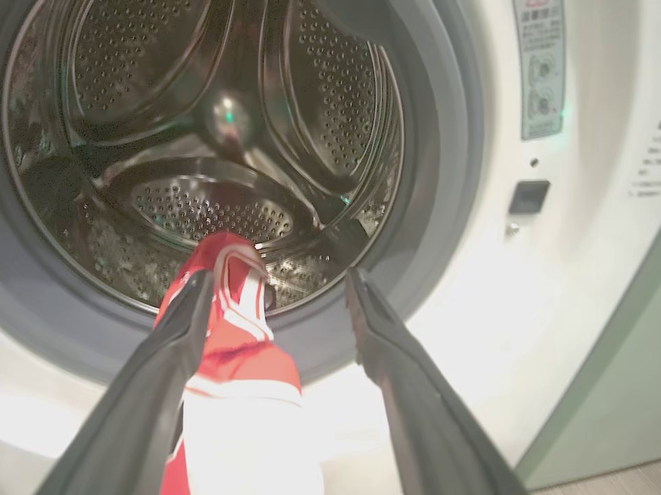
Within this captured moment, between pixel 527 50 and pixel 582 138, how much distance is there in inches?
2.68

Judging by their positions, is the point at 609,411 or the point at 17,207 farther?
the point at 609,411

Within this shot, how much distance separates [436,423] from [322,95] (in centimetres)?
51.0

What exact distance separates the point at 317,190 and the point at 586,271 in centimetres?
40.4

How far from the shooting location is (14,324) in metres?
0.204

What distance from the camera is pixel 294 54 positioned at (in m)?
0.468

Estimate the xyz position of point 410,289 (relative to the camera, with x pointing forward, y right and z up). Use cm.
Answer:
(25.2, 5.6, -3.0)

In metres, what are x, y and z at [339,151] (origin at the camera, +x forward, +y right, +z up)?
(0.552, 0.013, 0.156)

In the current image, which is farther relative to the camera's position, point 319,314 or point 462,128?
point 319,314

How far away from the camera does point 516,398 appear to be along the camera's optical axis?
322mm

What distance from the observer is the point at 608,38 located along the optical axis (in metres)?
0.177

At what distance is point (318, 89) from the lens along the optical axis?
49.7 centimetres

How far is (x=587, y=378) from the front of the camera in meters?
0.352

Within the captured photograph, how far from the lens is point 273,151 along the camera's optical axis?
543mm

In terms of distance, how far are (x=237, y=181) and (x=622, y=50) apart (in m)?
0.496

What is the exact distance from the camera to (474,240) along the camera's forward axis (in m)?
0.243

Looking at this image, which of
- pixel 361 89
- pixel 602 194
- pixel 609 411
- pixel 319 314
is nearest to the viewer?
pixel 602 194
